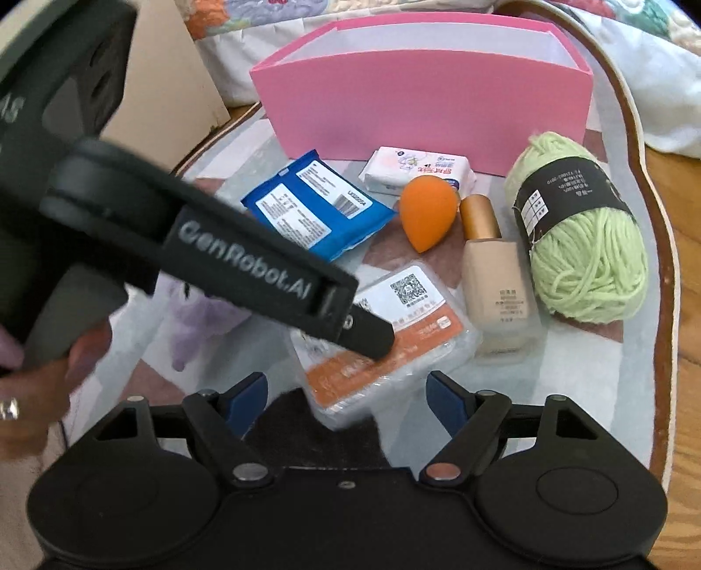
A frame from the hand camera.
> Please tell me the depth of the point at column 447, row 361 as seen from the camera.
Depth: 0.156 m.
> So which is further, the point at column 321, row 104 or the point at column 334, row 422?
Looks like the point at column 321, row 104.
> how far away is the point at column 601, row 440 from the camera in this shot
Roughly 0.056 m.
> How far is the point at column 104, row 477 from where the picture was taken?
It's about 0.044 m away.
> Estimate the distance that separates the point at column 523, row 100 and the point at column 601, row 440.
They're about 0.215 m apart.
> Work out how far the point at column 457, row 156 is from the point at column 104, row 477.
Just about 0.276 m.
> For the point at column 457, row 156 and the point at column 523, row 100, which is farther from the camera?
The point at column 457, row 156 is further away.
